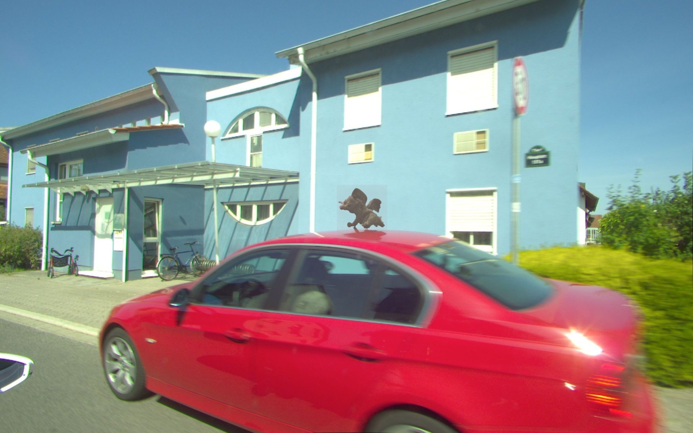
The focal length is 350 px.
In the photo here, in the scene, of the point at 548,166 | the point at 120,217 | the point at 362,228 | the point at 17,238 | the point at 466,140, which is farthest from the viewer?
the point at 17,238

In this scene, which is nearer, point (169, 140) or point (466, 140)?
point (466, 140)

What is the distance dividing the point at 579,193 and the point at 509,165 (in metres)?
1.23

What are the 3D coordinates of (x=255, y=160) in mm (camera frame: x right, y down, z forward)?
(-2952, -1948, 11382)

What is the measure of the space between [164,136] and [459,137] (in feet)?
27.8

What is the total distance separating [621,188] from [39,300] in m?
13.1

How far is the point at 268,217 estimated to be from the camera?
10.9 m

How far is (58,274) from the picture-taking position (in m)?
10.7

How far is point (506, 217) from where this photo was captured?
6700mm

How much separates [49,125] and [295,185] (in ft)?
41.5

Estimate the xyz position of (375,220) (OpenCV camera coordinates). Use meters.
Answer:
(0.67, -0.06, 8.31)

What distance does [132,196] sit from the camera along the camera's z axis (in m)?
9.79

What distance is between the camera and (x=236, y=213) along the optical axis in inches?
460

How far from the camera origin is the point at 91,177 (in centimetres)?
877

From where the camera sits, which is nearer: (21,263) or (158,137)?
(158,137)

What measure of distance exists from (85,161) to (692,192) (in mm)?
18430

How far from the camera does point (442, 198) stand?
24.0 ft

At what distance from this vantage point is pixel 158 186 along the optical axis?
410 inches

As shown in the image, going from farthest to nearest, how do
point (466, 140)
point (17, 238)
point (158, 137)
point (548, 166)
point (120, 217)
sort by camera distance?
point (17, 238)
point (158, 137)
point (120, 217)
point (466, 140)
point (548, 166)

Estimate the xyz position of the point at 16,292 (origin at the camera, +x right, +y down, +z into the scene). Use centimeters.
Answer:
(-735, 147, 787)

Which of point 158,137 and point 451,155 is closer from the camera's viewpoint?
point 451,155

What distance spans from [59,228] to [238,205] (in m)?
6.10

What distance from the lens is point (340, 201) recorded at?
861cm
